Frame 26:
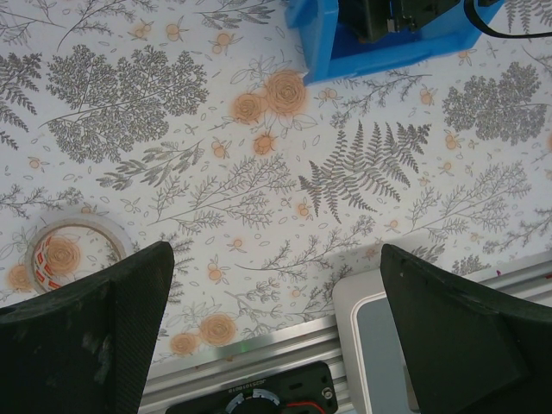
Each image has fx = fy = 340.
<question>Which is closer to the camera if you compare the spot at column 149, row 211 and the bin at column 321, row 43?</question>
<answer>the bin at column 321, row 43</answer>
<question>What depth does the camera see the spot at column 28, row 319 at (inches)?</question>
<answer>2.4 inches</answer>
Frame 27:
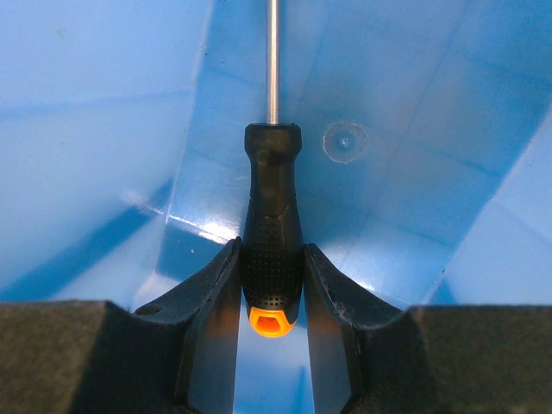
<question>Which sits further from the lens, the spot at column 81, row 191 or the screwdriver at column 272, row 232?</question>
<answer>the screwdriver at column 272, row 232</answer>
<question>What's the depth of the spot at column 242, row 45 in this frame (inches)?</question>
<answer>5.0 inches</answer>
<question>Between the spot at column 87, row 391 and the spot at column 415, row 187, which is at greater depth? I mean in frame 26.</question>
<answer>the spot at column 415, row 187</answer>
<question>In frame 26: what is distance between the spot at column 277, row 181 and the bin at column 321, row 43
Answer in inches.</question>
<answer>5.7 inches</answer>
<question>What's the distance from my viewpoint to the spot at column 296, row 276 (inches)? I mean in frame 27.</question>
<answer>5.2 inches</answer>
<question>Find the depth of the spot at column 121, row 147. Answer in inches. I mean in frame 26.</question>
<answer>13.0 inches</answer>
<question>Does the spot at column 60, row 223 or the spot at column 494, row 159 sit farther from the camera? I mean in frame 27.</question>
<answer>the spot at column 494, row 159</answer>
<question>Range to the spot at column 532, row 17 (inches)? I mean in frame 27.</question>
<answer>4.4 inches</answer>
